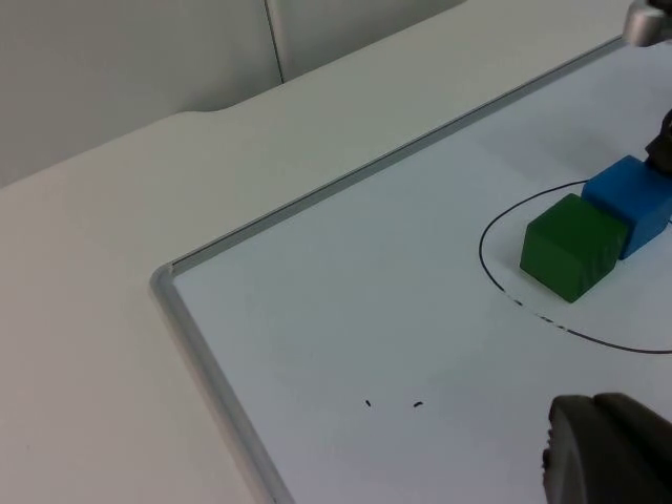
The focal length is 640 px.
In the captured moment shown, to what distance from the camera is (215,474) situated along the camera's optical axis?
0.428 meters

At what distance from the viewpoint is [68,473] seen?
0.442m

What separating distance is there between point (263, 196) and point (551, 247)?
26.8 centimetres

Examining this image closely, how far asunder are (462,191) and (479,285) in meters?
0.106

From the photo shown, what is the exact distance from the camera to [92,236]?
1.939ft

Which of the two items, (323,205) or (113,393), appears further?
(323,205)

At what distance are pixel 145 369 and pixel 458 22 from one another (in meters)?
0.532

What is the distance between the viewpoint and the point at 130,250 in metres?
0.574

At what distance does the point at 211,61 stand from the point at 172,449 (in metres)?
0.426

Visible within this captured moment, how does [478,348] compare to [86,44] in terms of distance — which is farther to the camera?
[86,44]

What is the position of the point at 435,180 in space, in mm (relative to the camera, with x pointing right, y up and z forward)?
(86, 76, 582)

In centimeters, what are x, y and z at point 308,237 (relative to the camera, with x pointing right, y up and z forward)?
(-2.8, 2.2, 55.5)

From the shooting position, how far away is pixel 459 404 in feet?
1.437

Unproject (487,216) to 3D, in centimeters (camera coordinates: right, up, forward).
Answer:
(12.5, 4.0, 54.5)

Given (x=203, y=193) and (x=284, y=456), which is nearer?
(x=284, y=456)

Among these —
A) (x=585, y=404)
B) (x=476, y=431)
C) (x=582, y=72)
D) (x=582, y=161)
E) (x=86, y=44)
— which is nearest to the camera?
(x=585, y=404)

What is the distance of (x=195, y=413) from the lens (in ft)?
1.506

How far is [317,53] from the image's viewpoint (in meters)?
0.760

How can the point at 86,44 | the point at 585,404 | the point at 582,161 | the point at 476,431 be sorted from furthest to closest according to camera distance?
the point at 86,44, the point at 582,161, the point at 476,431, the point at 585,404

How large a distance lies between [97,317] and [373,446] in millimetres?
254

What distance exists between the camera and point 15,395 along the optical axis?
19.21 inches

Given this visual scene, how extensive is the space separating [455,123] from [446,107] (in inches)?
1.23

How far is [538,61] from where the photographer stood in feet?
2.249
